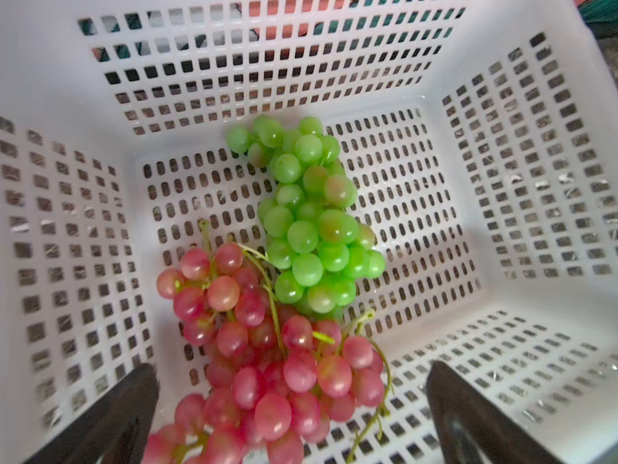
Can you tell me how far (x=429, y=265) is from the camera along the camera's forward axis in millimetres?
252

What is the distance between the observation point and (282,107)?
215 millimetres

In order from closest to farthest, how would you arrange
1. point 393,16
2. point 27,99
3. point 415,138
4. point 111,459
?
point 111,459, point 27,99, point 393,16, point 415,138

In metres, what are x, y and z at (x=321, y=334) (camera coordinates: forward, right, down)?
(0.166, 0.006, 0.056)

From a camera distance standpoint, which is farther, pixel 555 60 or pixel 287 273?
pixel 555 60

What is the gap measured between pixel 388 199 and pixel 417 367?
0.125 meters

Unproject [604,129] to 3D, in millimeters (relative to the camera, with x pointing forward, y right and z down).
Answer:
(191, 189, -63)

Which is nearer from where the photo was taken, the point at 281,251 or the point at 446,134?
the point at 281,251

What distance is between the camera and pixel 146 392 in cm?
8.8

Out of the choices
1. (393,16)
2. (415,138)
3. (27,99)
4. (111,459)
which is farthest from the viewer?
(415,138)

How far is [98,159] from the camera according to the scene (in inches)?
6.69

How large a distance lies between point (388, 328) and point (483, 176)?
150mm

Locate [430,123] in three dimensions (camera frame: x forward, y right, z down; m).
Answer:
(0.275, 0.116, -0.099)

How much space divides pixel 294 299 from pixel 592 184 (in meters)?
0.213

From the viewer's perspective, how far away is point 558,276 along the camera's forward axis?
229 millimetres

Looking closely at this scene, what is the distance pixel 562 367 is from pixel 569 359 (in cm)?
1.0

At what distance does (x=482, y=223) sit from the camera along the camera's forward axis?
26.4 cm

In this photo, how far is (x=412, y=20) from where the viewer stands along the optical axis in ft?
0.622

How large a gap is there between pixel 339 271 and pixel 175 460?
0.127 metres

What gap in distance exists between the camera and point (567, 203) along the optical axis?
0.702 ft

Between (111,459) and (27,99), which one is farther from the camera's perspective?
(27,99)

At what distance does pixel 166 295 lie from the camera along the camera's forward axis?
6.94 inches

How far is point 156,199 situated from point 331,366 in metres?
0.161
